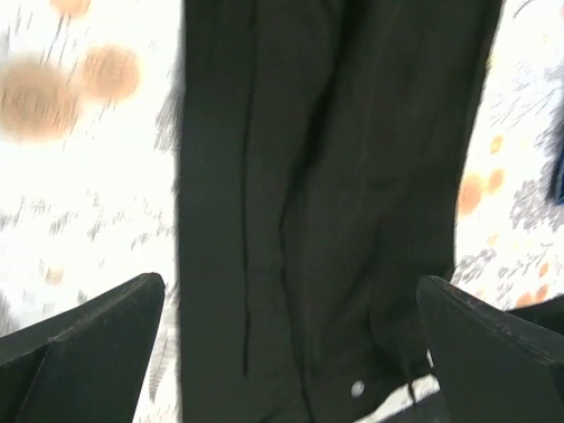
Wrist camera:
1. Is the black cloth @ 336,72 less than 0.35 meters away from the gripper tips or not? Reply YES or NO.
YES
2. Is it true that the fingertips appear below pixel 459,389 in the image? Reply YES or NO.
NO
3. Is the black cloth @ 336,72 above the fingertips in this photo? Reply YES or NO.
YES
